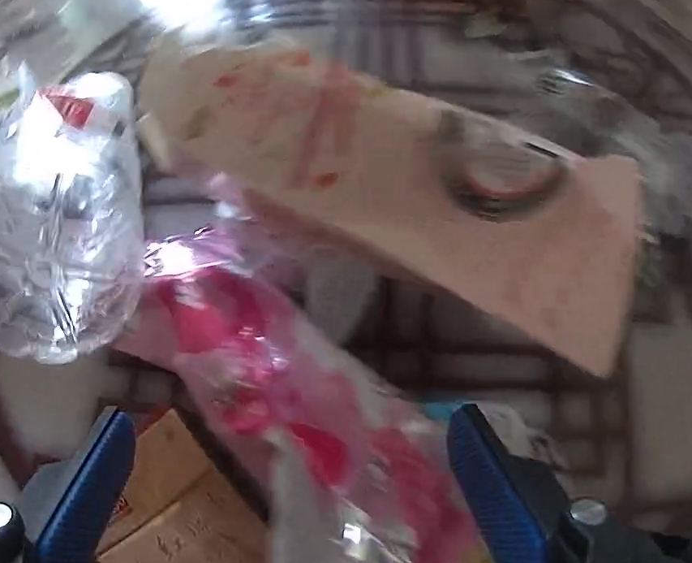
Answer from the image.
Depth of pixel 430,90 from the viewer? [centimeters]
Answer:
Somewhere near 24.1 centimeters.
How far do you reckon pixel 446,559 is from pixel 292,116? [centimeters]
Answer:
That's roughly 11.0 centimeters.
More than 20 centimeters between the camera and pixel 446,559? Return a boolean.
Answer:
False
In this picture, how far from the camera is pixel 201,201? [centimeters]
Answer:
I'd say 21.5 centimeters.
